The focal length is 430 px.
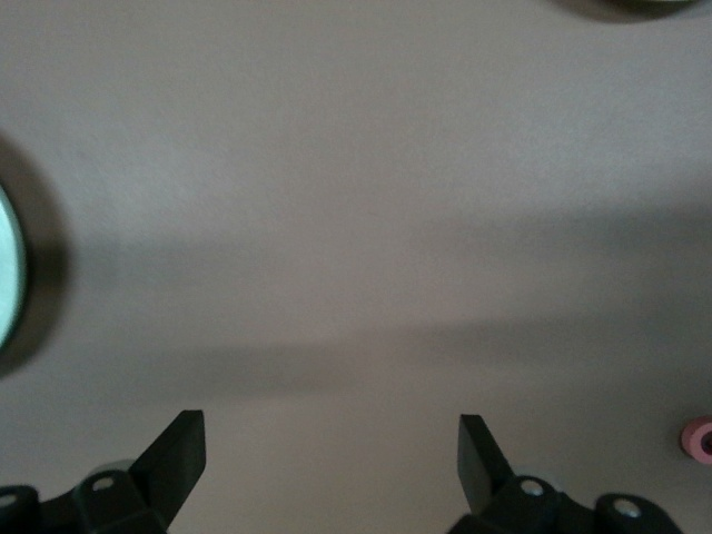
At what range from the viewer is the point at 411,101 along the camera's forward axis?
275 millimetres

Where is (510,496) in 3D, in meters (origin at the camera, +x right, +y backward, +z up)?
(0.036, -0.102, -0.054)

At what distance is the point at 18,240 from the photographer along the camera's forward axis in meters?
0.26

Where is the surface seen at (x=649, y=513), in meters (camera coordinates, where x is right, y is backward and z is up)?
(0.063, -0.093, -0.053)

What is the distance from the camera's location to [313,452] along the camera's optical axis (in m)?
0.31

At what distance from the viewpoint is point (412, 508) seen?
31.9 cm

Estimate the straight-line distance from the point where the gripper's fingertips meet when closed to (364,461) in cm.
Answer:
16.8

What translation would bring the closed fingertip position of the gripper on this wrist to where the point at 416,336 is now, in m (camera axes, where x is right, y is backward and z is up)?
(0.050, -0.134, 0.017)

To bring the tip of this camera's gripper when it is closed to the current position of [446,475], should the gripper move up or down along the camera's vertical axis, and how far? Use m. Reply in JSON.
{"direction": "down", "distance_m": 0.087}

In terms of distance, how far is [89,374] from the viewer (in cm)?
30.4

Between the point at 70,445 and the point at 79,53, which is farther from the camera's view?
the point at 70,445

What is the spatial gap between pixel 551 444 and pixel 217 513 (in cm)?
25.2

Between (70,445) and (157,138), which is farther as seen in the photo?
(70,445)

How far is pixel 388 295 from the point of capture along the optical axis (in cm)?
29.4

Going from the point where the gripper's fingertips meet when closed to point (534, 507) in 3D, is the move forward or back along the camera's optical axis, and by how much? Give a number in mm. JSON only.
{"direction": "back", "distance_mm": 67}

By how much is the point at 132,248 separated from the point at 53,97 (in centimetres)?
10.7

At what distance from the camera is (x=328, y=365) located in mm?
302

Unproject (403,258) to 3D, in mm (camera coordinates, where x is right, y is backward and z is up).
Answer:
(29, -290, 9)

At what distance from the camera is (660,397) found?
1.001 feet

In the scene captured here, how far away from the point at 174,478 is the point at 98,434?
0.23 m

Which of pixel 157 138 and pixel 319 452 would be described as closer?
pixel 157 138

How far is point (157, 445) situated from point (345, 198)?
0.19 meters

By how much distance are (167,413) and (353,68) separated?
269mm

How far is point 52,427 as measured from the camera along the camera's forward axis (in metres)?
0.31

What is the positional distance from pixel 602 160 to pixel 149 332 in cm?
32.6
